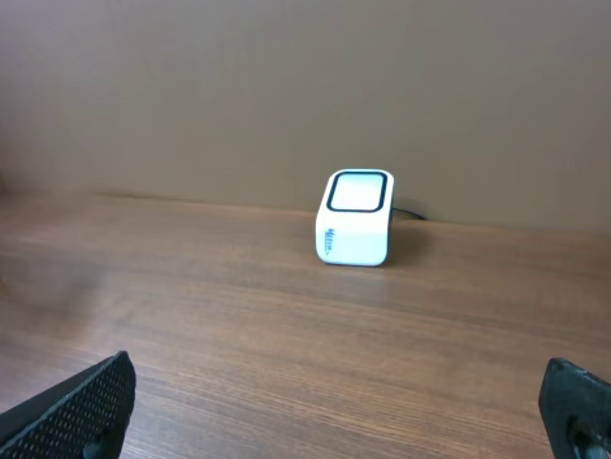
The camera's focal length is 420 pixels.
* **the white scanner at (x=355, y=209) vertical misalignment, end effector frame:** down by 13 cm
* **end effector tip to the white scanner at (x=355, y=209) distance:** 43 cm
